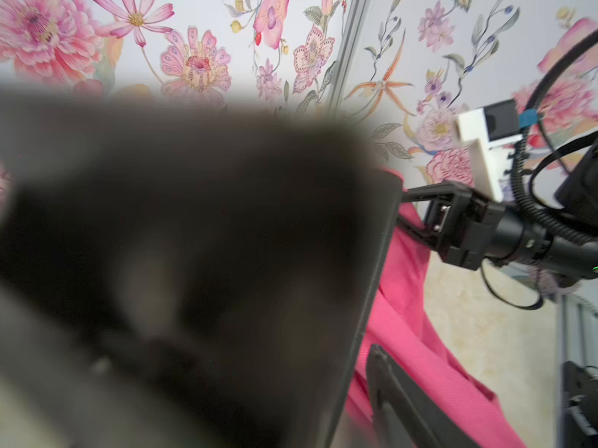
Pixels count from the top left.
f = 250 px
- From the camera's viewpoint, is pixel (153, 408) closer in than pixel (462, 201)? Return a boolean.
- true
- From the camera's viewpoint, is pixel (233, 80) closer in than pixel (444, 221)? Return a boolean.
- false
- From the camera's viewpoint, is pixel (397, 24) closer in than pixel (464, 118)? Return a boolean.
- false
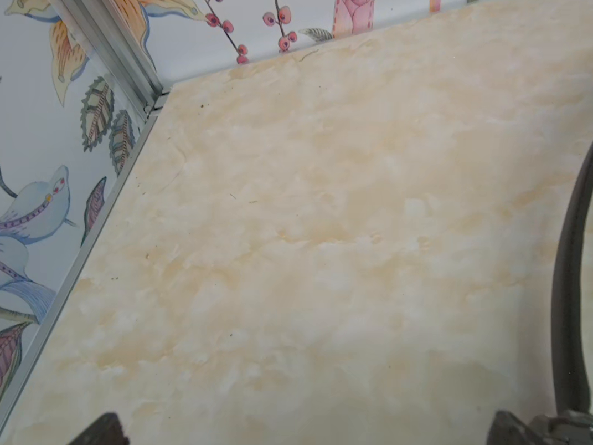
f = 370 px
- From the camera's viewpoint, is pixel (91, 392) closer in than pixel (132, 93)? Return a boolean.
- true
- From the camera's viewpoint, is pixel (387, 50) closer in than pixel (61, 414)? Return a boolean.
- false
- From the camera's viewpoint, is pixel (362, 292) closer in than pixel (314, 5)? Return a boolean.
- true
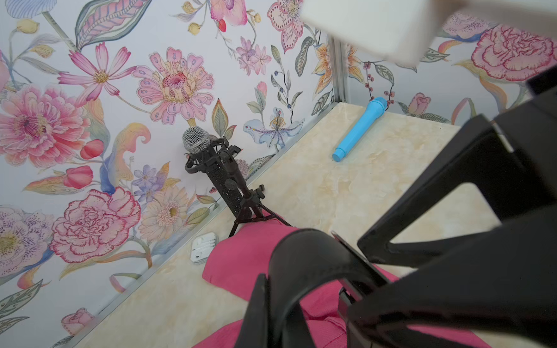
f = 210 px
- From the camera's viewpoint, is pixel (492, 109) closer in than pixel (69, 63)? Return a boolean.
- false
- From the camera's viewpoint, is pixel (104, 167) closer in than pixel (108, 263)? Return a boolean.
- true
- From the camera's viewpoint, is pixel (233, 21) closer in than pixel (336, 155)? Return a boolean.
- true
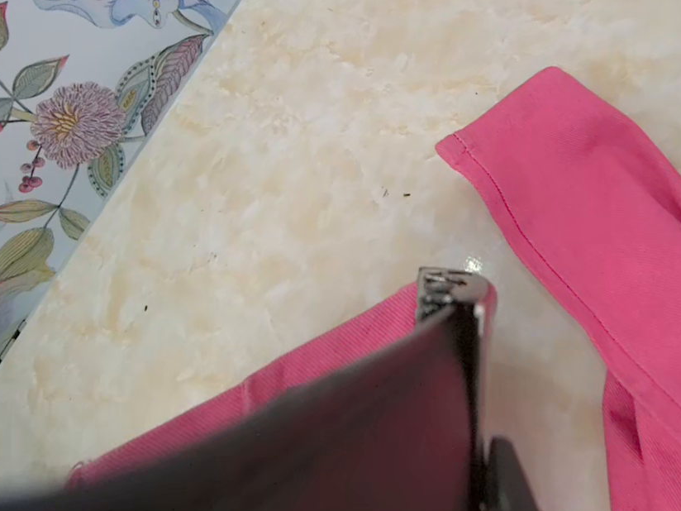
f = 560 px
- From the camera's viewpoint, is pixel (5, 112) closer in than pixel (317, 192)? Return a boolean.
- false
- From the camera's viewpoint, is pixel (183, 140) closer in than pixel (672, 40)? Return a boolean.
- false
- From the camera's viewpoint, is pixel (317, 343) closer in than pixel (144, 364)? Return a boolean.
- true
